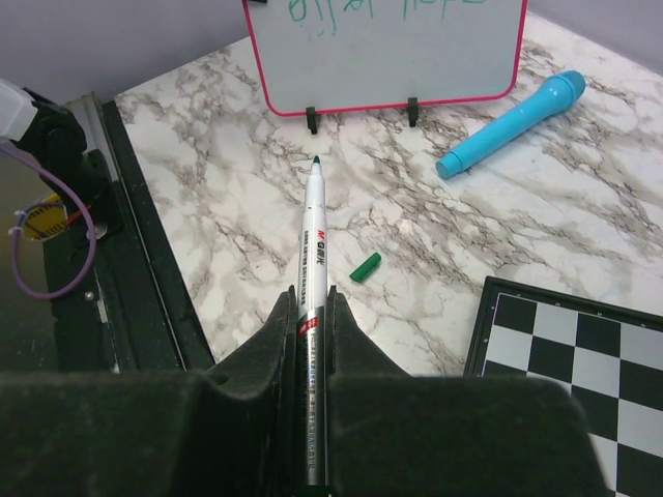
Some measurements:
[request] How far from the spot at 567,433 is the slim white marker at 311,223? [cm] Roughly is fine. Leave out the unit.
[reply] 12
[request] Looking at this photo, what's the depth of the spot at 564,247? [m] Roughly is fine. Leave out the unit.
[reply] 0.44
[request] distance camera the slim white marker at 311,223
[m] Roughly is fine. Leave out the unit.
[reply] 0.15
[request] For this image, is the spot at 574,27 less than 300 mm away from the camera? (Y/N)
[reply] N
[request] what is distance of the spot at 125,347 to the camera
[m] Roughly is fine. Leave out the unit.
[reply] 0.45
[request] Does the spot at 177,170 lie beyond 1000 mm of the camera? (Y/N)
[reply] N
